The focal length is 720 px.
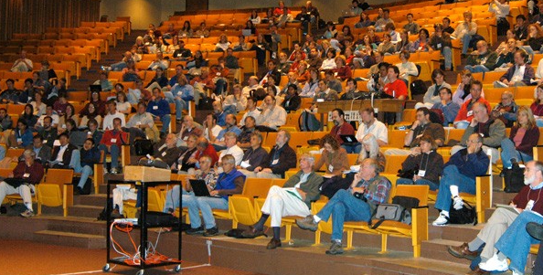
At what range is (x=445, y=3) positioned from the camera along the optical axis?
17.0 metres

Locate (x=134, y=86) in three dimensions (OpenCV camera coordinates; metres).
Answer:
(-2.52, -0.94, 13.42)

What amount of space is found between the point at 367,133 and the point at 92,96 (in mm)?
5945

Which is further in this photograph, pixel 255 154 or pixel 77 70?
pixel 77 70

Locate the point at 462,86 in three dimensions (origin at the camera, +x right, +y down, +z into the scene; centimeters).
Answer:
(239, -64, 896)

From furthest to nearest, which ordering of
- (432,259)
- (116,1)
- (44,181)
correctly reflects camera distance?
(116,1), (44,181), (432,259)

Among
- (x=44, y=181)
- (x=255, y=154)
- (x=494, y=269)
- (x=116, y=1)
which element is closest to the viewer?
(x=494, y=269)

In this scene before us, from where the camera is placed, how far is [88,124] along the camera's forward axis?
11602 mm

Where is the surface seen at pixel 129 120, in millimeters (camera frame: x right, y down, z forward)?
(-2279, -278, 11659)

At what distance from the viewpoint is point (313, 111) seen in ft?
33.8

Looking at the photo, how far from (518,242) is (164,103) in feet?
26.3

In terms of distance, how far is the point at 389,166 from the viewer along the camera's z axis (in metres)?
7.55

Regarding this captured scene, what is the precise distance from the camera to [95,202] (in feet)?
32.7

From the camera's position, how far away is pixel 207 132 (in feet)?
34.3

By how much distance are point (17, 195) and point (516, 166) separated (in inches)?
268

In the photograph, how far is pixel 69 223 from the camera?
9.19 meters

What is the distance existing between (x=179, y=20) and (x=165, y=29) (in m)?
1.71

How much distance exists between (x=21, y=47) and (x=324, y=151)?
1203cm

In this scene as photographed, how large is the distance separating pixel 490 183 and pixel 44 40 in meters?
14.2

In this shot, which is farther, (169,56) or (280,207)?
(169,56)

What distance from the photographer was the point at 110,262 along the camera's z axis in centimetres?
688

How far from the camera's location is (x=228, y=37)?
1696 cm
